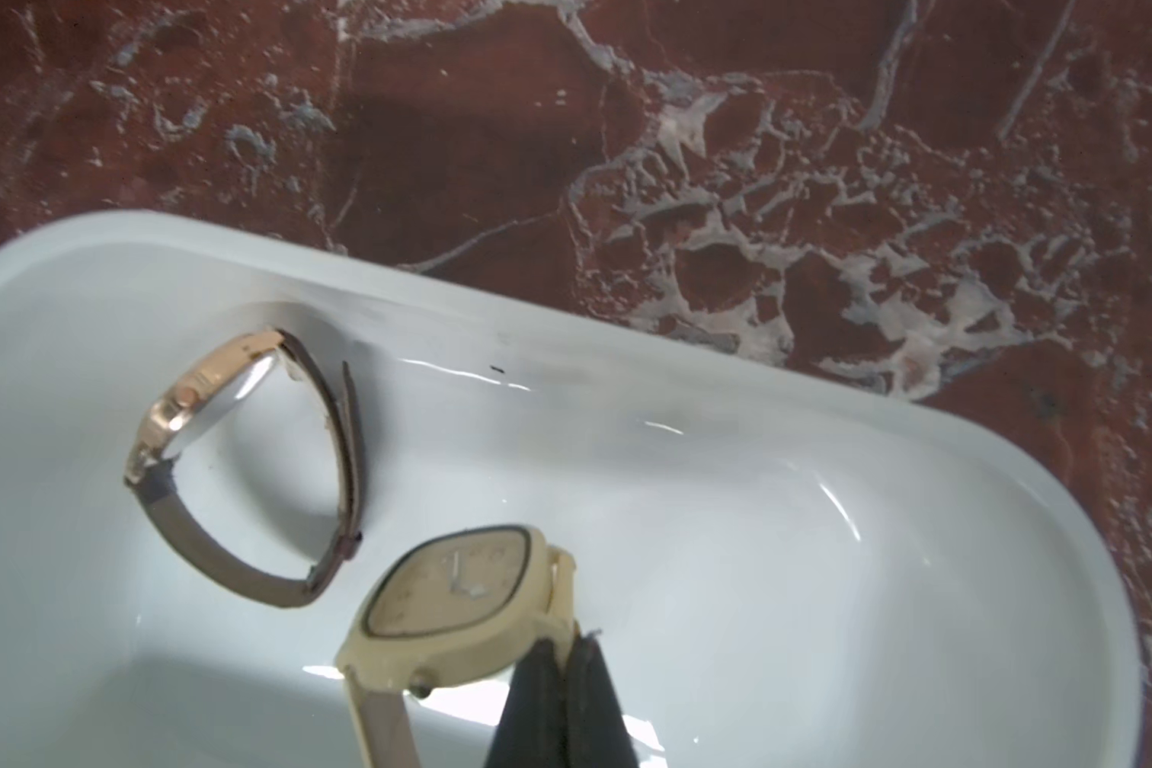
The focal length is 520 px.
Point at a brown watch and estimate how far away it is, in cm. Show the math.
Location: (219, 383)
Opposite edges: (174, 384), (359, 540)
Apparent size = sqrt((359 - 174)^2 + (540 - 384)^2) = 242 px
True size: about 6.0 cm
Distance = focal length * true size / apparent size = 520 * 6.0 / 242 = 12.9 cm
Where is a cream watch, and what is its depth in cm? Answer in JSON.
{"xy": [427, 631], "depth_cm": 8.4}
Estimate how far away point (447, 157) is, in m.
0.16
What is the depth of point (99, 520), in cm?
14.1
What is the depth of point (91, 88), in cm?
16.6
